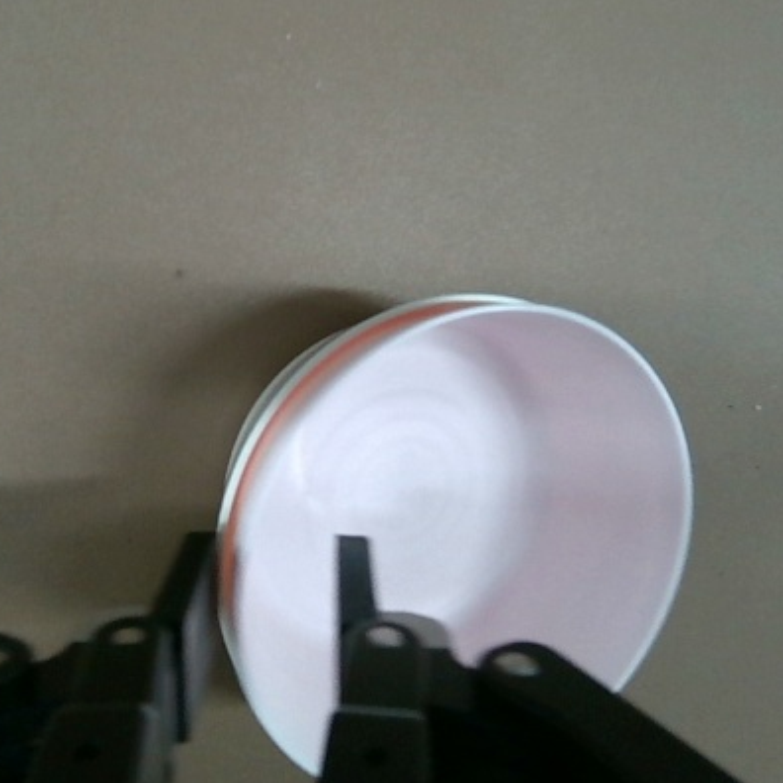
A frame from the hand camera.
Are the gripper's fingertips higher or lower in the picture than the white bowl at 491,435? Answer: In the picture, the gripper's fingertips appear lower than the white bowl at 491,435.
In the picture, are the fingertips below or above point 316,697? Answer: The fingertips appear above point 316,697 in the picture.
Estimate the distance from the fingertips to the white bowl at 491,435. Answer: I'd put it at 7.9 centimeters.
